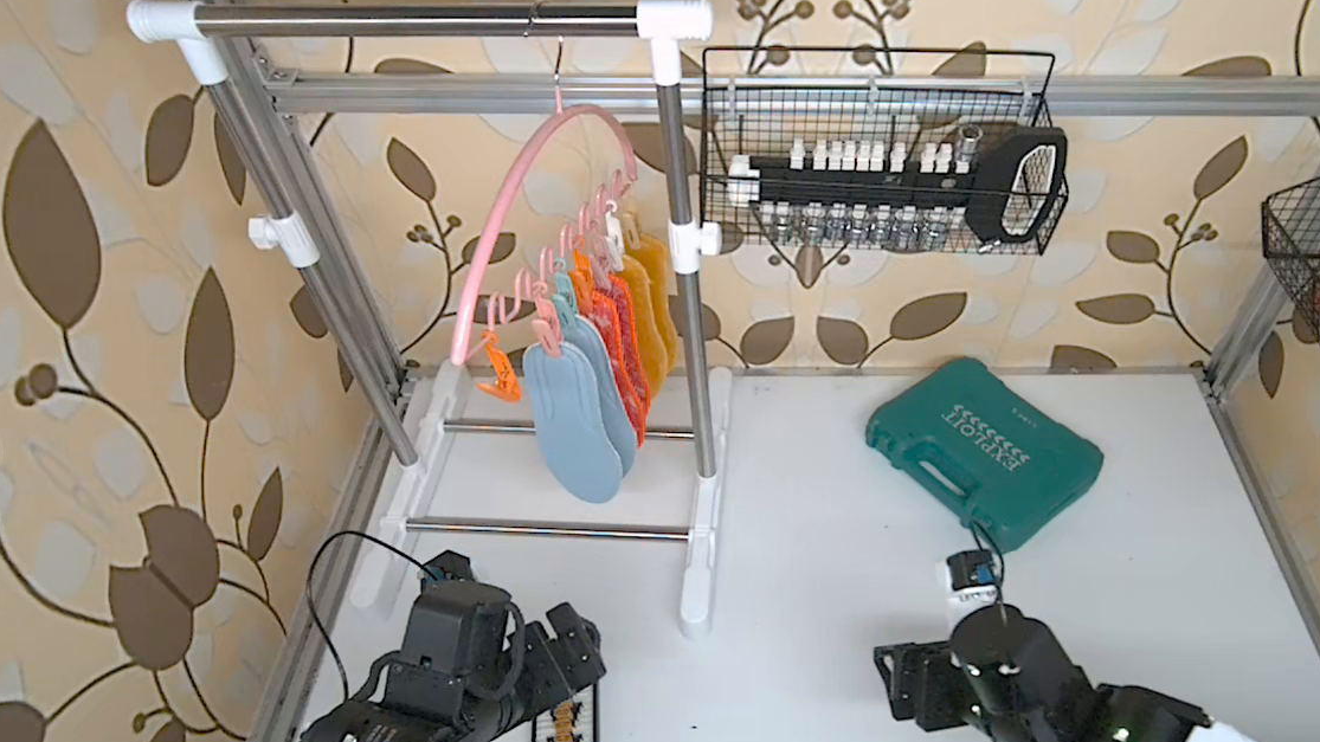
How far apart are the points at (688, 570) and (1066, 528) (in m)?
0.465
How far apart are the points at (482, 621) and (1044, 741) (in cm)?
38.7
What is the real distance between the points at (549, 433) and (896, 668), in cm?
39.6
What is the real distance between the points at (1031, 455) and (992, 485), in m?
0.068
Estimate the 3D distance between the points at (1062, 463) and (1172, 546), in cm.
16.0
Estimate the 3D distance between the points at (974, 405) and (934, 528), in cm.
17.6
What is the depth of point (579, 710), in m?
0.907
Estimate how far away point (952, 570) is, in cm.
73.0
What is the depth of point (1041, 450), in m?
1.080
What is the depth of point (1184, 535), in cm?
105.4
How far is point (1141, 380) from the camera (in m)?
1.214
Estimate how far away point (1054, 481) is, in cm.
105.5
